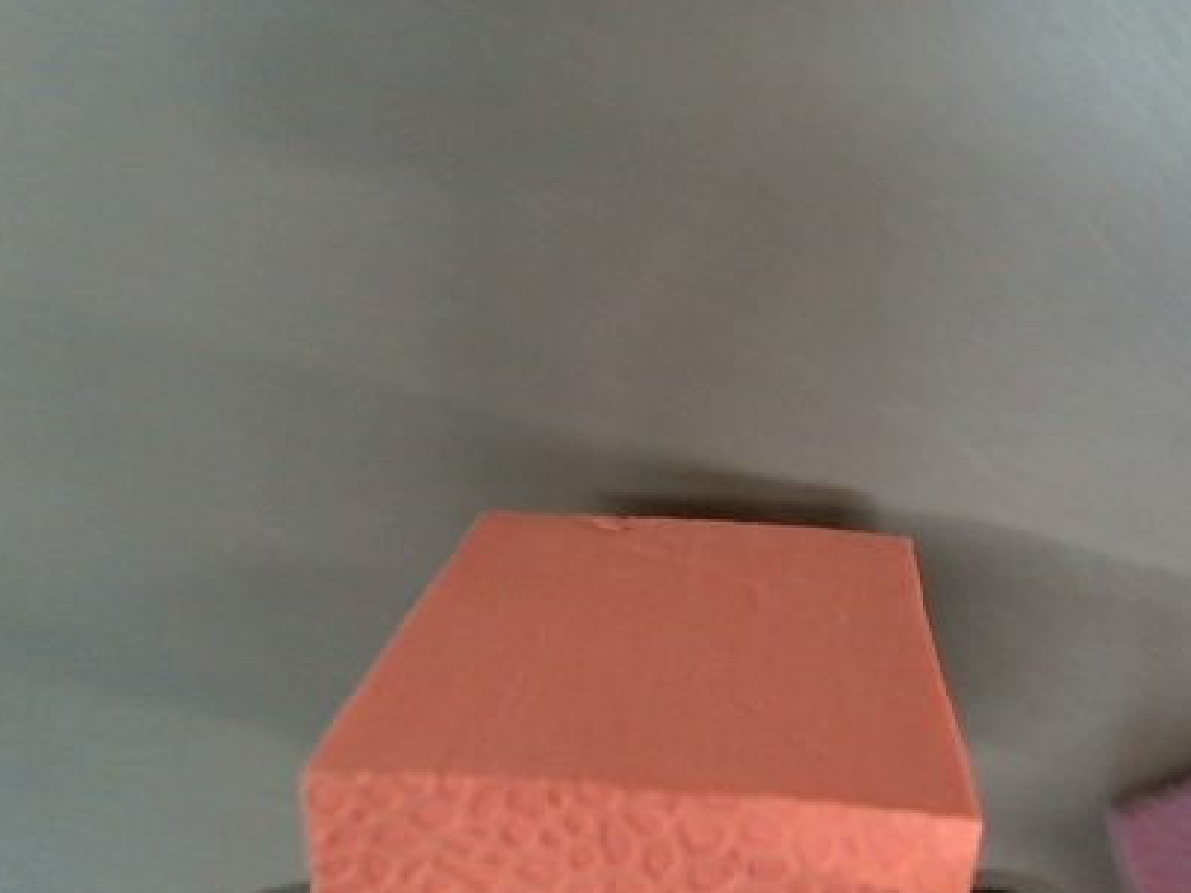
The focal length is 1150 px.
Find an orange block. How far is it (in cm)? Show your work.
Pixel: (647, 764)
Opposite edges: (305, 803), (974, 803)
Size in the image = 974 - 305 = 669 px
Real size: about 5.8 cm
Depth = focal length * real size / size in the image = 1150 * 5.8 / 669 = 10.0 cm
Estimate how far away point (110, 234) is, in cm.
16.1
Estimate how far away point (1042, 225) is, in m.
0.15
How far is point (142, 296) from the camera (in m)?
0.16
